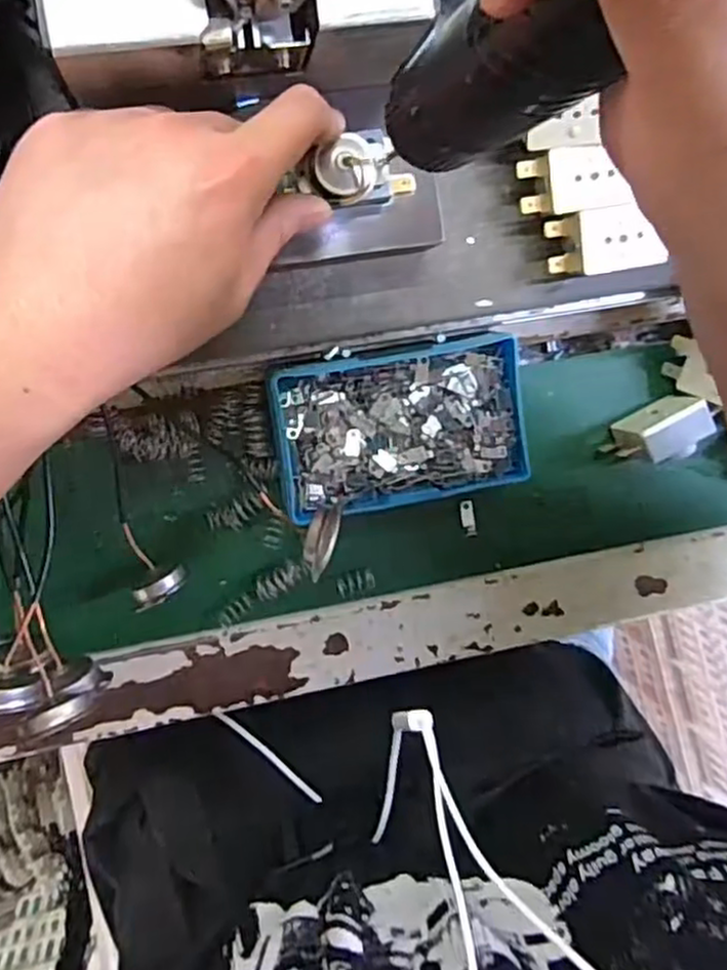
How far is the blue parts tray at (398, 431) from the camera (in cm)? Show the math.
Edge pixels: (275, 452), (522, 404)
Physical size ≈ 11.7 cm
Size in the image = √((522 - 275)² + (452 - 404)²) = 252 px
Focal length ≈ 730 px
Depth = focal length · physical size / size in the image = 730 · 11.7 / 252 = 33.9 cm
